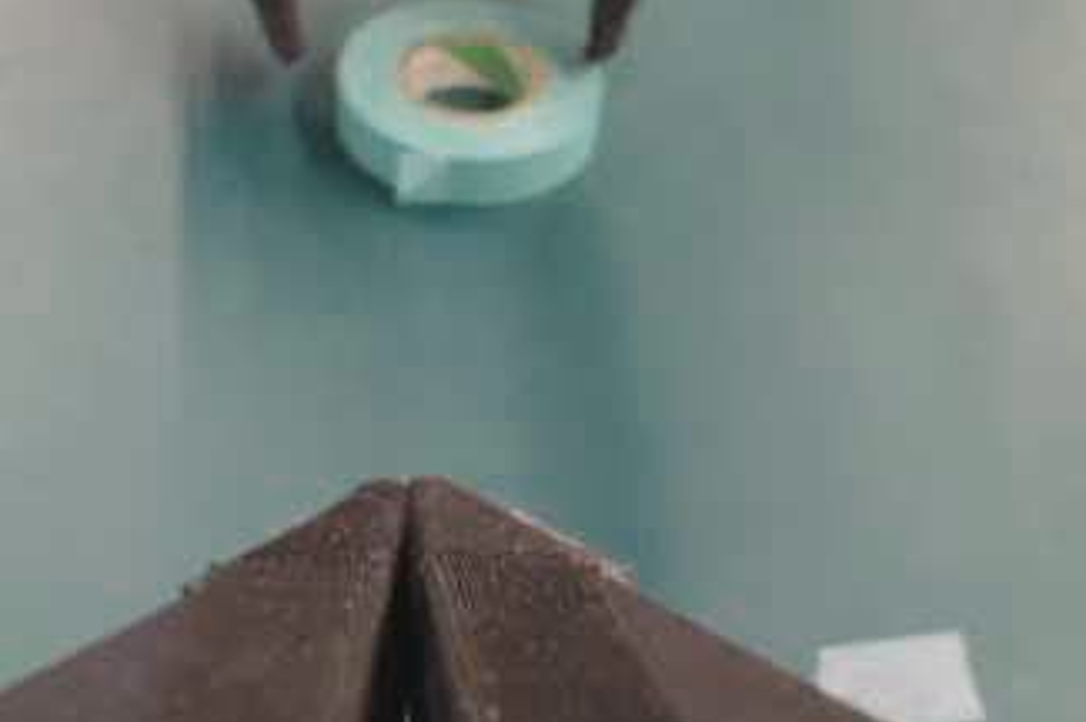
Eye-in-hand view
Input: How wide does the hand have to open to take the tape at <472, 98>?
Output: 5.2 cm
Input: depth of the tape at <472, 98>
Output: 43.4 cm
